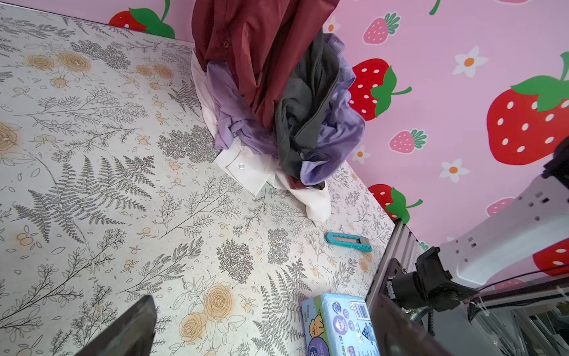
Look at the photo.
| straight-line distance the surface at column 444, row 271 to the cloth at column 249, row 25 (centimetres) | 49.1 |
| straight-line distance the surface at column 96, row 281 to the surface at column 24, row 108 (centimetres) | 23.0 |
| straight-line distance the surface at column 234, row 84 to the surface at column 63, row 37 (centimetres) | 28.8 |
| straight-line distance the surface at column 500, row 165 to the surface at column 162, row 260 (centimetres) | 75.5 |
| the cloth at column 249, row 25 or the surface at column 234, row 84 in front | cloth at column 249, row 25 |
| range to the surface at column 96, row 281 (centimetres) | 21.3 |
